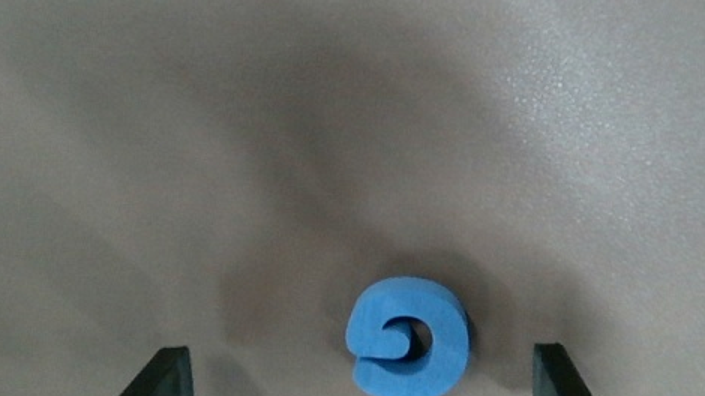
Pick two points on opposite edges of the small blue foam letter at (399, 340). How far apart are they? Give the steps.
Real size: about 3.0 cm
Opposite edges: (347, 340), (468, 340)
Apparent size = 468 - 347 = 121 px
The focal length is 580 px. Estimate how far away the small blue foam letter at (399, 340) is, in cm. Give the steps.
Distance = focal length * real size / apparent size = 580 * 3.0 / 121 = 14.4 cm
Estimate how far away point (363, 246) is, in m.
0.149
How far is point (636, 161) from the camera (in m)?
0.144
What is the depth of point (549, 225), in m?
0.147
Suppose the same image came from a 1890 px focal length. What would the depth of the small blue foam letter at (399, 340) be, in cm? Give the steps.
Distance = focal length * real size / apparent size = 1890 * 3.0 / 121 = 46.9 cm
